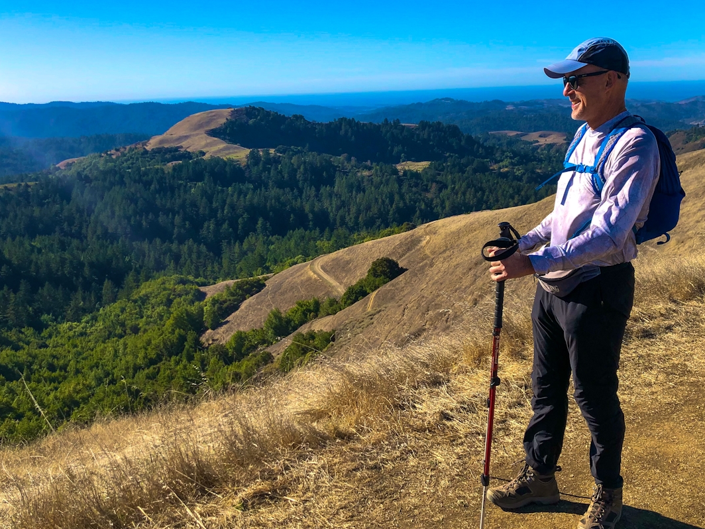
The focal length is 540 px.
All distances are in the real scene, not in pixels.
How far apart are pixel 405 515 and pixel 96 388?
128 ft

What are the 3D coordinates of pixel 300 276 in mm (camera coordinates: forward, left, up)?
(48007, 4542, -1017)

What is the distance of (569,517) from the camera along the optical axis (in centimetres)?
307

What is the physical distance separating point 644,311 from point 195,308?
55.5 m

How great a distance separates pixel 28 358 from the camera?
56336 millimetres

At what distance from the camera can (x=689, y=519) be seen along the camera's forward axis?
294 centimetres

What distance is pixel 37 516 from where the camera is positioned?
3.32 meters

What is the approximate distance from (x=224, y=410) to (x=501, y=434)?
290 cm

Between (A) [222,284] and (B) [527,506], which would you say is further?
(A) [222,284]

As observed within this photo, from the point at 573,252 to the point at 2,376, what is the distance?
57.5 meters

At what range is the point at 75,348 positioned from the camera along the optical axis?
61.2 m

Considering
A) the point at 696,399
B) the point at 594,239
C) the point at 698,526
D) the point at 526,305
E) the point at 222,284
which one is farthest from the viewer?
the point at 222,284

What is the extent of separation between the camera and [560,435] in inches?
122

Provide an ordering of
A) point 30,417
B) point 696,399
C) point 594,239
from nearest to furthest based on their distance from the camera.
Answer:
point 594,239
point 696,399
point 30,417

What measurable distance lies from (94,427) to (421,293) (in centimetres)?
2204

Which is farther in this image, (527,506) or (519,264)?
(527,506)

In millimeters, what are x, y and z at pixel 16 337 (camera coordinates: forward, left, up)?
(70631, 42323, -9149)

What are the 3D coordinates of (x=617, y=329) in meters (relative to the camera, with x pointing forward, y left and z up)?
(2.62, -1.30, -0.32)

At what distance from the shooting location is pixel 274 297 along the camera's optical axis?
157 feet

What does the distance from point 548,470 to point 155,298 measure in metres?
78.5

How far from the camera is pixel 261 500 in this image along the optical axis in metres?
3.52

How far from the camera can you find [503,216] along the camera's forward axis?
107ft

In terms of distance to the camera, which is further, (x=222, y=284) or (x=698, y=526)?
(x=222, y=284)
